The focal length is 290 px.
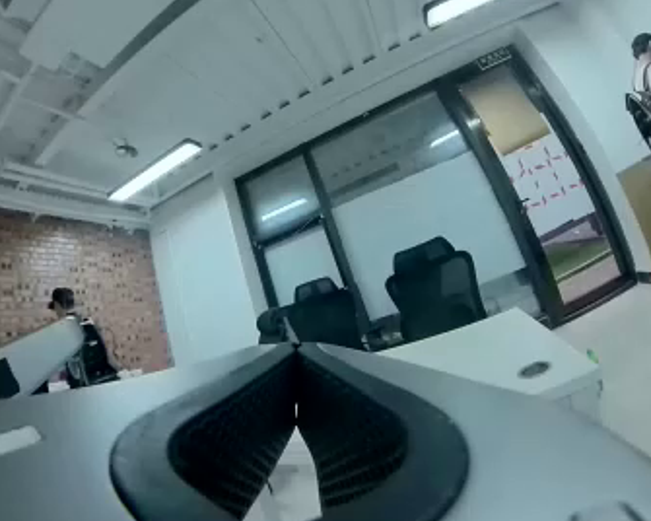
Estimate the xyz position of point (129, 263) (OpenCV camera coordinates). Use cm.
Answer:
(-235.8, 11.2, 313.6)

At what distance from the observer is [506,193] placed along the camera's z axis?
8.415ft

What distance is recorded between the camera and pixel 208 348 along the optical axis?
10.502ft

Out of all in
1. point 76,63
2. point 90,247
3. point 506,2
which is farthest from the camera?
point 90,247

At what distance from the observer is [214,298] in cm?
316.5

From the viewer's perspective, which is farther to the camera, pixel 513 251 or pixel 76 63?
pixel 513 251

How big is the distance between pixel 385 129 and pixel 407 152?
0.35m

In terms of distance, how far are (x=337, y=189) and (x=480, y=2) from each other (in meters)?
2.16

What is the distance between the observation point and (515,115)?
248.1 centimetres

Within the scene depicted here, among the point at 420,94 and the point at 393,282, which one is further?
the point at 420,94

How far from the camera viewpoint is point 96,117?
190.5 cm

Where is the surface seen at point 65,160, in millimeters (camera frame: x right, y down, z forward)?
(-2627, -907, 2187)

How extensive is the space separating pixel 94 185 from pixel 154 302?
1.59 m

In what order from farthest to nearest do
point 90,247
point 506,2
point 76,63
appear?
point 90,247 → point 506,2 → point 76,63

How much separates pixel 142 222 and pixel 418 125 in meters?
3.52

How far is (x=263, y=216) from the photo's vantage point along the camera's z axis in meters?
3.36

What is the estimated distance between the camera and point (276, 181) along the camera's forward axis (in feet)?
10.88

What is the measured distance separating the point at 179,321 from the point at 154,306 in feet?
1.26

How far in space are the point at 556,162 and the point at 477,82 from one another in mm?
1147

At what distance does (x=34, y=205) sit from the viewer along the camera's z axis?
6.767 feet

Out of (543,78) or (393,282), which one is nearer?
(393,282)

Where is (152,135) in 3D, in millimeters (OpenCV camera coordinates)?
(-1741, -1216, 2462)

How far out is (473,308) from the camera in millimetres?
1602
